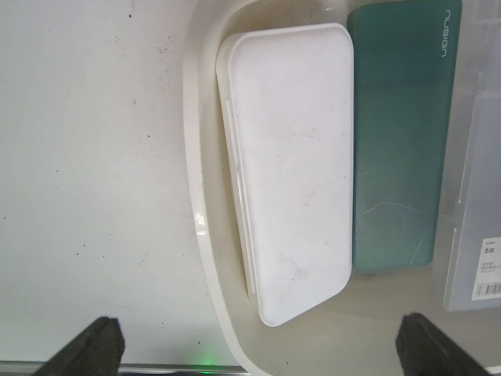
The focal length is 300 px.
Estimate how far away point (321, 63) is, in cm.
18.2
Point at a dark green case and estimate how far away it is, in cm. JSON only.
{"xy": [406, 32], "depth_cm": 19.6}
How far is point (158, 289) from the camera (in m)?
0.283
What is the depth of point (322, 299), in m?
0.246
